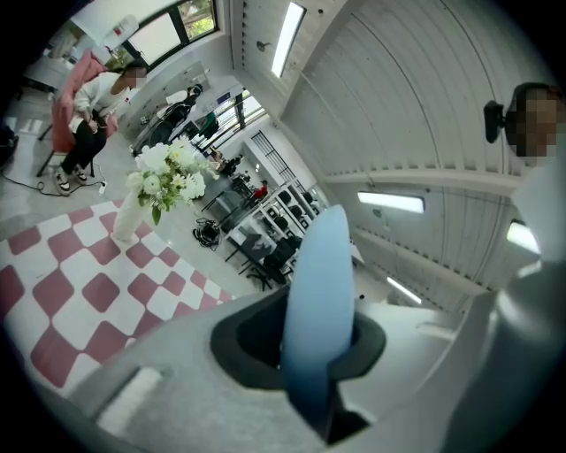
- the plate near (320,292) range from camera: 7.8 cm
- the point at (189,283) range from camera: 38.1 cm
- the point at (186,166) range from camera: 25.5 cm
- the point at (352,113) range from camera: 150.8 cm
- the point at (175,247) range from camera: 131.1 cm
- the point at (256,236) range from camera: 195.6 cm
